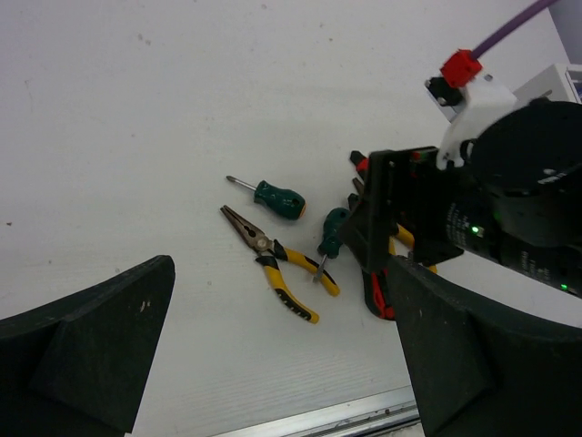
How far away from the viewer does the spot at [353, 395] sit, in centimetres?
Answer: The depth is 38.9 centimetres.
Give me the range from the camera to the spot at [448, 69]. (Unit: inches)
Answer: 9.8 inches or so.
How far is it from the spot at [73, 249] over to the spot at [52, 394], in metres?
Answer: I'd say 0.318 metres.
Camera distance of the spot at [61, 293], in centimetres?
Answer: It's 33.4 centimetres away.
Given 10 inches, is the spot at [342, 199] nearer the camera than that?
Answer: No.
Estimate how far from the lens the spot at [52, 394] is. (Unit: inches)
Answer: Roughly 3.0 inches.
